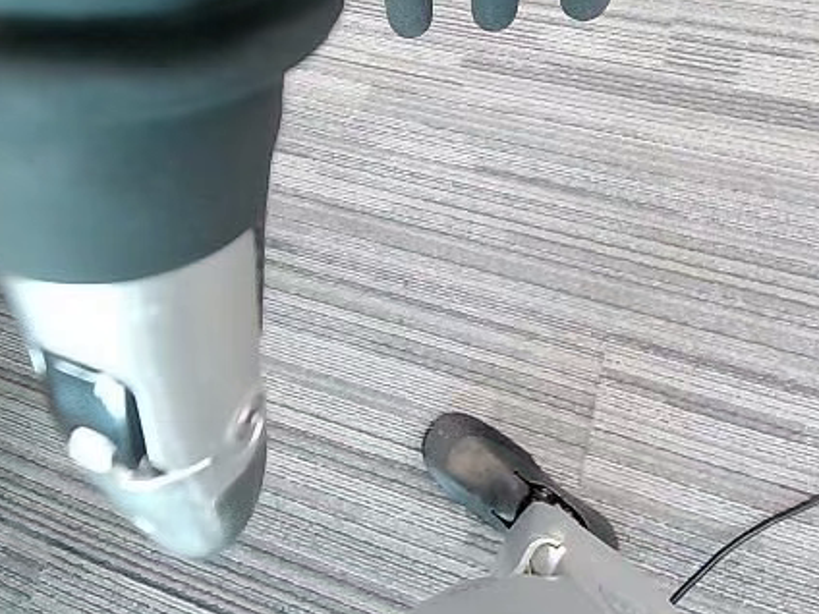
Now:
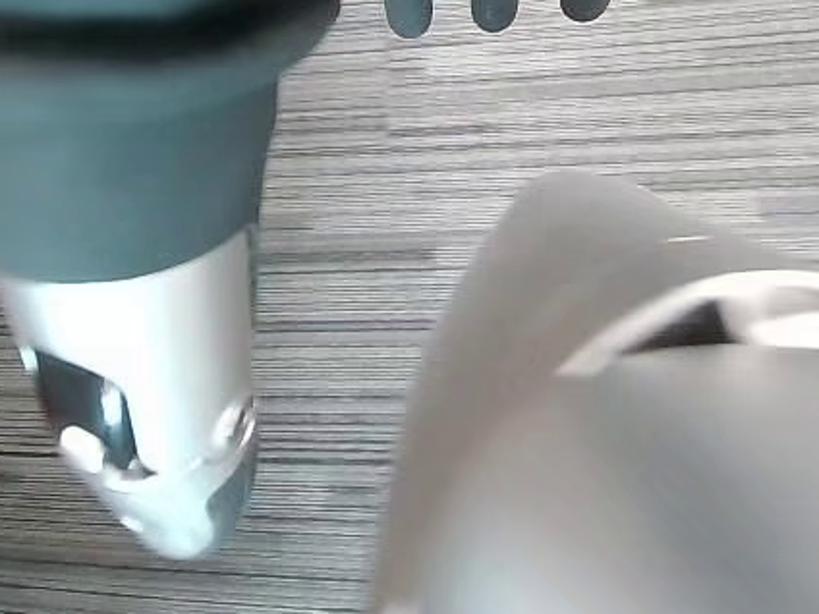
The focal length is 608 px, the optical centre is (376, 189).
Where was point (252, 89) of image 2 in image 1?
on the gripper
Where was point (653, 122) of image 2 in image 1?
[439, 304]
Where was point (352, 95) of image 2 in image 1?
hidden
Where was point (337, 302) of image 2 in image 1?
hidden
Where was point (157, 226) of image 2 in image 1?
on the gripper
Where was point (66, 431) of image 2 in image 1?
on the gripper
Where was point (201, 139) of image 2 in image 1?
on the gripper
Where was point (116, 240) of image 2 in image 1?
on the gripper
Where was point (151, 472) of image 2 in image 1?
on the gripper
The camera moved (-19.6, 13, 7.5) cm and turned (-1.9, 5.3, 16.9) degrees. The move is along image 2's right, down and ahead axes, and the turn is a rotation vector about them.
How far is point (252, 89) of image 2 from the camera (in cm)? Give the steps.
In image 1: it moves with the camera, so can't triangulate
Estimated depth ≈ 6.3 cm
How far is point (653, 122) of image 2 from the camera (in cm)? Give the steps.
In image 1: (439, 304)
Lens distortion: small
Corrected for the turn = (439, 304) rotated by (1.9, -5.3, -16.9) degrees = (410, 268)
Disparity in x = 410 - 653 = -243 px
Pixels from centre = 410 - 376 = 34 px
Depth = (focal length * move right - pixels from centre * move ahead) / disparity = (608 * (-19.6) - 34 * 7.5) / (-243) = (-11916.8 - 255) / (-243) = -12171.8 / (-243) = 50.1 cm
